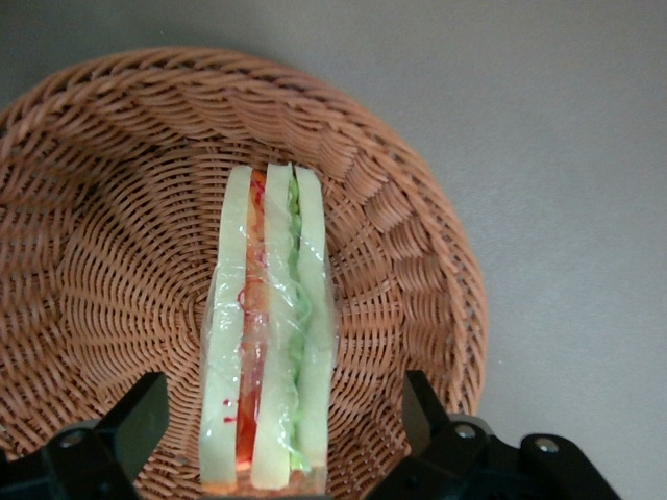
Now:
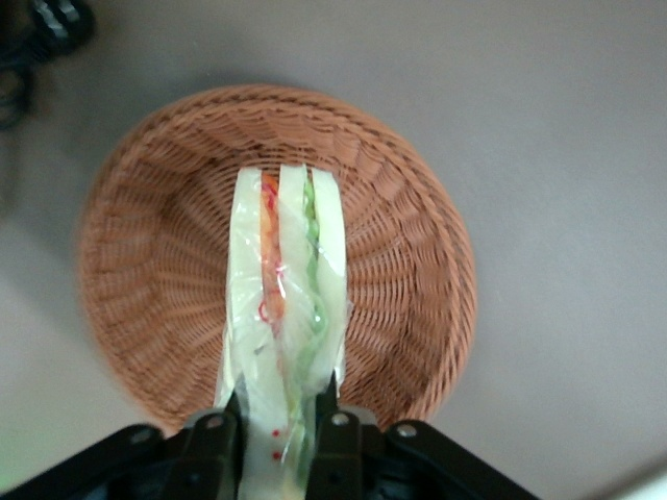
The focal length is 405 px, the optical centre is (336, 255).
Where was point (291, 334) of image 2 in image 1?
moved
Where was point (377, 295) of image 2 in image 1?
[352, 352]
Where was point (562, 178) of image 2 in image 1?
[599, 232]
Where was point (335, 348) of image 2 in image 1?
moved
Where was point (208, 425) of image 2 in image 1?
on the gripper
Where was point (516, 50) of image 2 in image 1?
[565, 63]
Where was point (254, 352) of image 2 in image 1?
moved
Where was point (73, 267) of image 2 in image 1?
out of view
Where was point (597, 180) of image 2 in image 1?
[641, 240]
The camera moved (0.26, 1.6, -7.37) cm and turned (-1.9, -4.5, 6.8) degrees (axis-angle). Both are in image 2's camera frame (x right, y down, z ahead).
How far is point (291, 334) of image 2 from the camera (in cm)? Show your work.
Same point in image 1: it moved, so can't triangulate
Depth ≈ 13.5 cm
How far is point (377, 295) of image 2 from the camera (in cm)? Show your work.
Same point in image 1: (352, 352)
Lens distortion: small
With the camera's turn undone = (352, 352) rotated by (1.9, 4.5, -6.8) degrees = (394, 334)
Disparity in y = 334 − 295 = 39 px
Pixels from centre = 334 − 255 = 79 px
Depth = (focal length × move down − pixels from centre × move ahead) ÷ disparity = (405 × 1.6 − 79 × (-7.37)) ÷ 39 = (648 − (-582.23)) ÷ 39 = 1230.23 ÷ 39 = 31.5 cm
